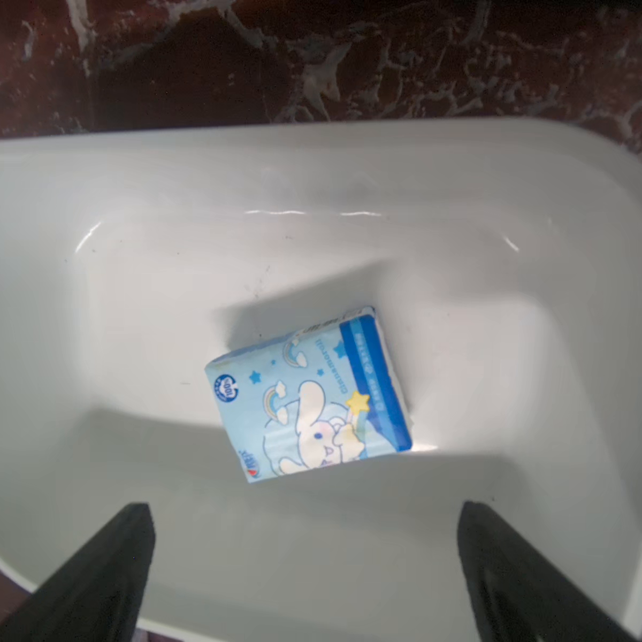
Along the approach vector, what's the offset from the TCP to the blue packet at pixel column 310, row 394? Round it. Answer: 5 centimeters
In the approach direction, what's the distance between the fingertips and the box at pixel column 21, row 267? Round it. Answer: 10 centimeters
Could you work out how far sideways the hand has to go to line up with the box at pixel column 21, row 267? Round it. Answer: 14 centimeters to the left
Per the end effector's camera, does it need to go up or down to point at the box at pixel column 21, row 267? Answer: up
